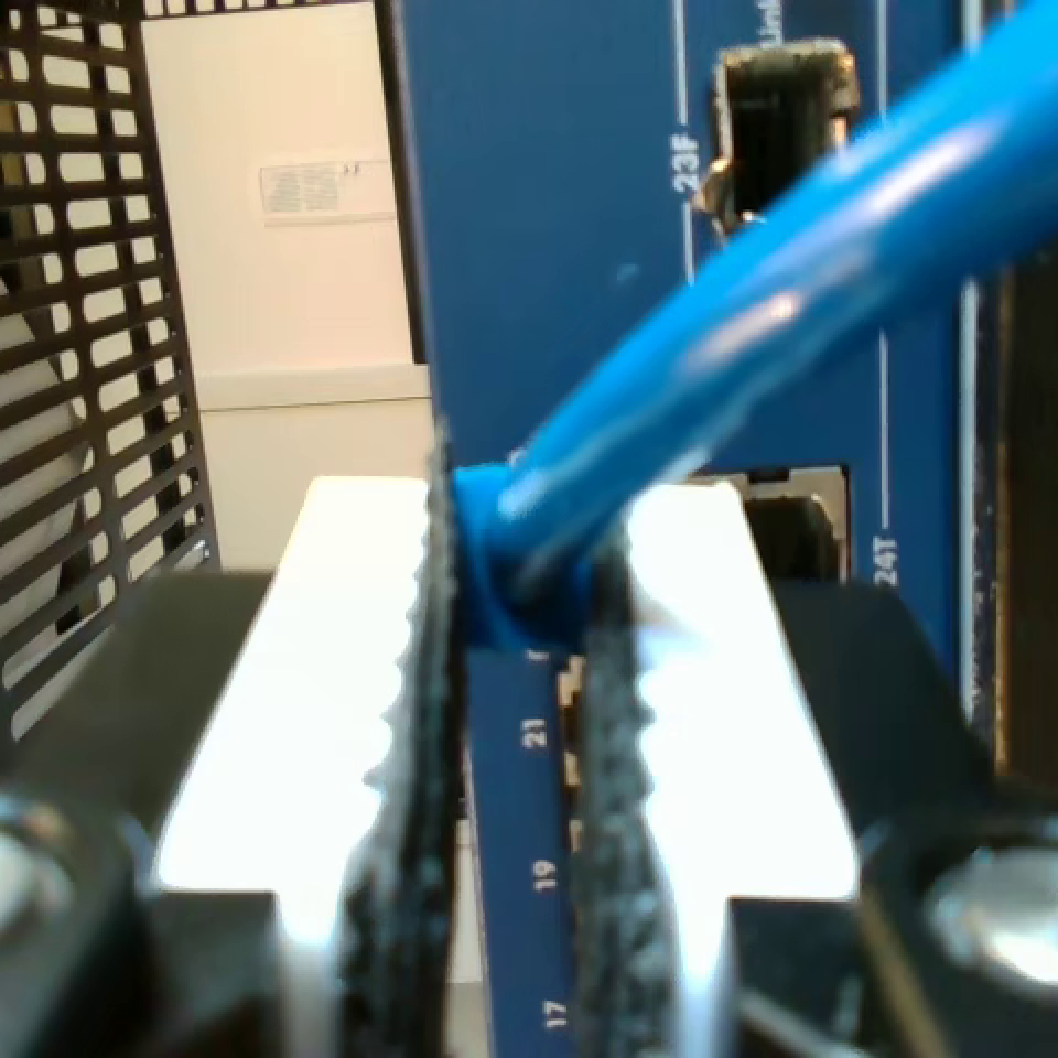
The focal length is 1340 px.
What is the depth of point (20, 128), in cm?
38.2
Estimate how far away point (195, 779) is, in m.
0.073
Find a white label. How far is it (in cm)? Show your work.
Location: (298, 192)
Edge pixels: (258, 193), (393, 188)
Apparent size = √((393 - 258)² + (193 - 188)²) = 135 px
Real size ≈ 22.9 cm
Depth = focal length × real size / apparent size = 1340 × 22.9 / 135 = 227.3 cm
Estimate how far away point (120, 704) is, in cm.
7.9
